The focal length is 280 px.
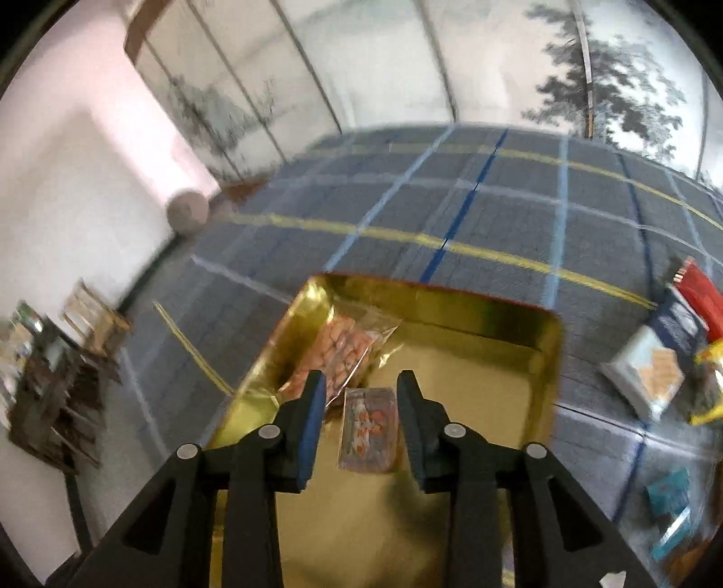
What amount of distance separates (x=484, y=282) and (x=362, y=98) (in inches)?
41.85

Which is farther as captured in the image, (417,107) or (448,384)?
(417,107)

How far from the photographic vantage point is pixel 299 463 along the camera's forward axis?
67 millimetres

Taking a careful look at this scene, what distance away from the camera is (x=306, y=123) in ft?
3.581

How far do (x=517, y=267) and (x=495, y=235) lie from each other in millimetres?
44

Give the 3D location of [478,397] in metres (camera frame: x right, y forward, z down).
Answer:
(0.073, 0.156, 0.059)

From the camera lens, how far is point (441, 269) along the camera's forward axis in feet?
0.734

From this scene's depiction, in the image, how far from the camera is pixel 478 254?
22.1 cm

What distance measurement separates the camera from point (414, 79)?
0.755 metres

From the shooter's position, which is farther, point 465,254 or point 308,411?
point 465,254

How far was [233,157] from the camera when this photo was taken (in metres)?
1.458

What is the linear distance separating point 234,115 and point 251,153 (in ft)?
0.874

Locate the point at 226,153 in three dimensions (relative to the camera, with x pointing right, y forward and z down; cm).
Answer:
(-86.5, 144.4, -94.8)

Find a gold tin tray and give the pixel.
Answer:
(553, 362)

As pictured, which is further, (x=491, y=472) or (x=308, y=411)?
(x=308, y=411)

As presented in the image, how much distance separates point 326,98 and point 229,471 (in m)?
1.278

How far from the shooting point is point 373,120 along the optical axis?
973mm

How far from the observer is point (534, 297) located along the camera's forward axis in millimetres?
180
